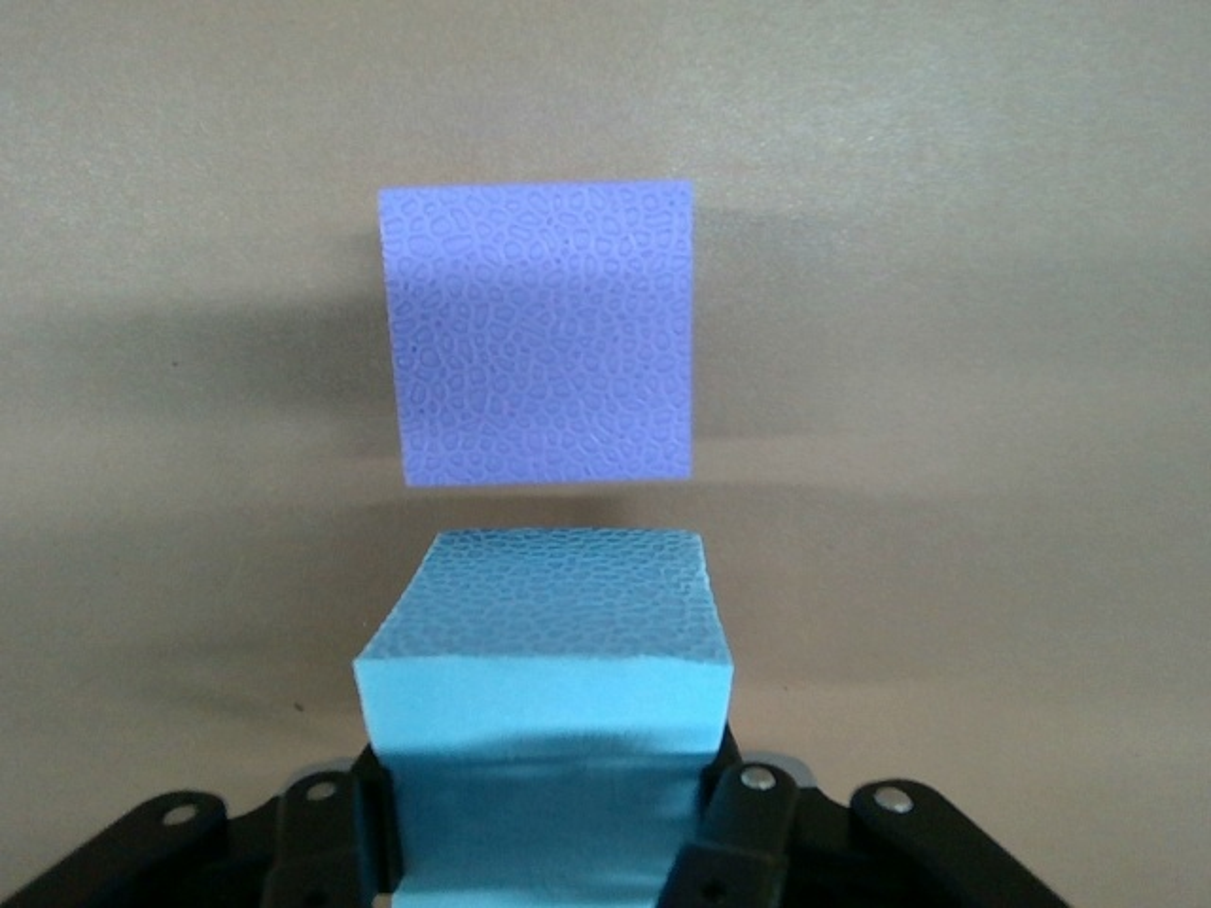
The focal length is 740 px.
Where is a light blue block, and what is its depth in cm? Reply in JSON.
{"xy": [544, 680], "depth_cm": 11.5}
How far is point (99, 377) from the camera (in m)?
0.205
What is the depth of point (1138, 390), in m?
0.211
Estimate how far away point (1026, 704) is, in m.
0.239
